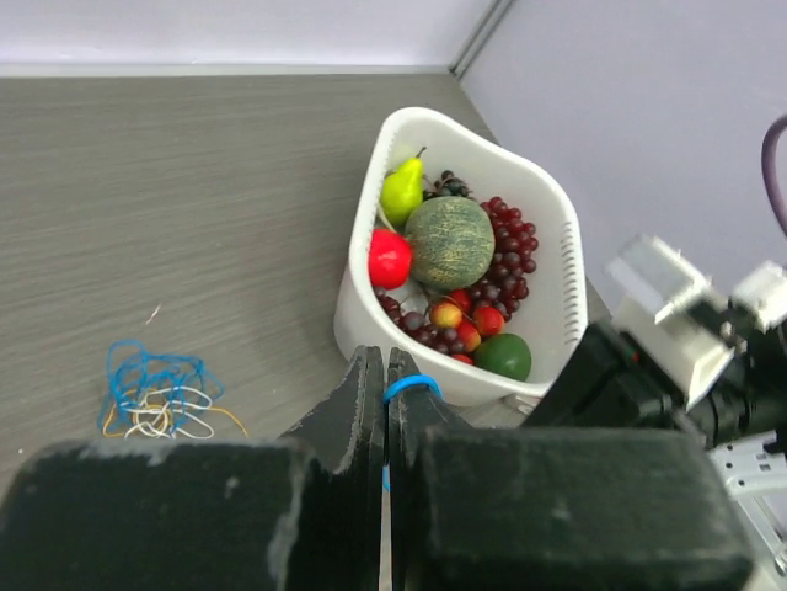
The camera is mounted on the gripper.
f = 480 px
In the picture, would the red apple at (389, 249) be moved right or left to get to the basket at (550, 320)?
Right.
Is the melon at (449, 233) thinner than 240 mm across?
Yes.
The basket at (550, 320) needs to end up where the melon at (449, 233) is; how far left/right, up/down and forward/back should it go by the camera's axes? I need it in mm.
Left by 125 mm, then up by 104 mm, then back by 16 mm.
